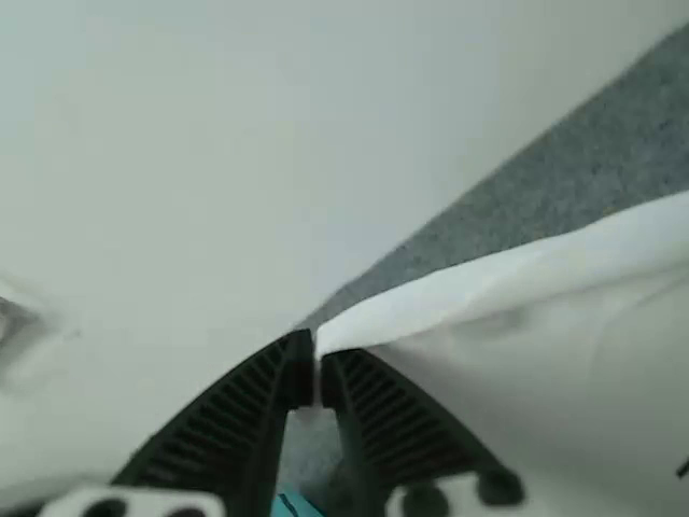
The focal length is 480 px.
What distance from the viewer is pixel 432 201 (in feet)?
1.777

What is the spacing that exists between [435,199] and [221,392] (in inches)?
18.36

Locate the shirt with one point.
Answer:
(507, 322)

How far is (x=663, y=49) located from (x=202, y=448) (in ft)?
1.896

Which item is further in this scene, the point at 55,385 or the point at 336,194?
the point at 55,385

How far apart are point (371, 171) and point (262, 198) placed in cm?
11.7

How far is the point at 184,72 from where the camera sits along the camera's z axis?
41.5 centimetres

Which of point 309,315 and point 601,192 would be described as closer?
point 601,192

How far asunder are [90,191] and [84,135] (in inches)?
2.15

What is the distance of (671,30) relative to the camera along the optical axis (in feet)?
1.589

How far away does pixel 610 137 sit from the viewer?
0.466 m

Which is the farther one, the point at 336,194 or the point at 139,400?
the point at 139,400

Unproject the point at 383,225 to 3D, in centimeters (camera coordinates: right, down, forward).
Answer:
(4.6, -3.6, 54.7)

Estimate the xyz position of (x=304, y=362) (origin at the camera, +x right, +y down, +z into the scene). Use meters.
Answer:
(-0.010, 0.026, 0.122)

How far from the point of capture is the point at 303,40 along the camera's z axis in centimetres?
42.2

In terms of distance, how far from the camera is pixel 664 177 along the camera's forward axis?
0.406 meters

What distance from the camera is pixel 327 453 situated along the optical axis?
0.465 meters

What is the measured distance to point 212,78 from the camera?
0.423 meters
